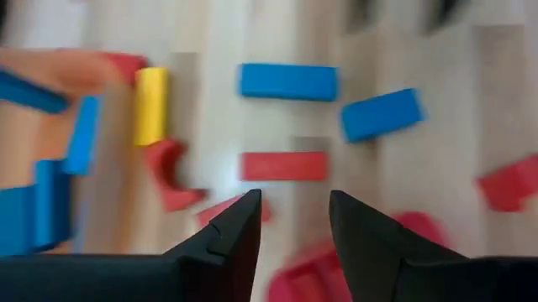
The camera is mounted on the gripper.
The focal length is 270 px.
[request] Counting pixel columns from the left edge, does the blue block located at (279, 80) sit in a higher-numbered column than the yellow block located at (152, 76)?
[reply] yes
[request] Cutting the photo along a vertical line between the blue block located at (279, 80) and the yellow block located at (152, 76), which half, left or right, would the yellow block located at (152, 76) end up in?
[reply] left
